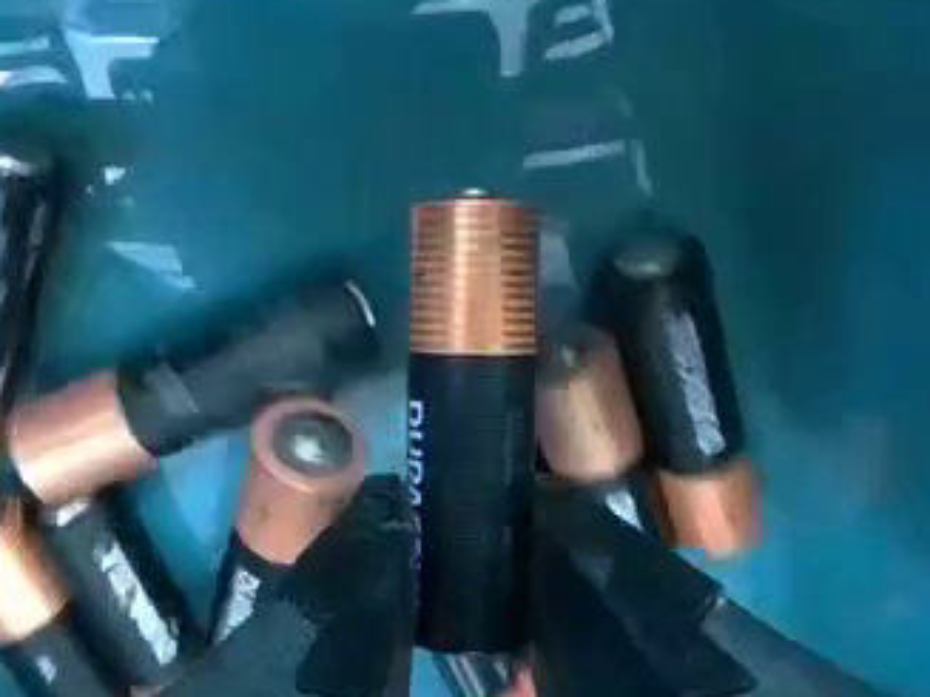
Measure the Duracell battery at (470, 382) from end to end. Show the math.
Real size ~ 4.7 cm
Edges: (465, 650), (475, 195)
Apparent size = sqrt((475 - 465)**2 + (650 - 195)**2) = 455 px
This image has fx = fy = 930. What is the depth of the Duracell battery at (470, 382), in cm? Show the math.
Distance from the camera = focal length * real size / apparent size = 930 * 4.7 / 455 = 9.6 cm
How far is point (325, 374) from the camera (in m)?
0.120
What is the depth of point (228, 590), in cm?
12.9
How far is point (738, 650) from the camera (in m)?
0.065
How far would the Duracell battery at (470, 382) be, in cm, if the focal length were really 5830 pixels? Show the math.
Distance from the camera = focal length * real size / apparent size = 5830 * 4.7 / 455 = 60.2 cm
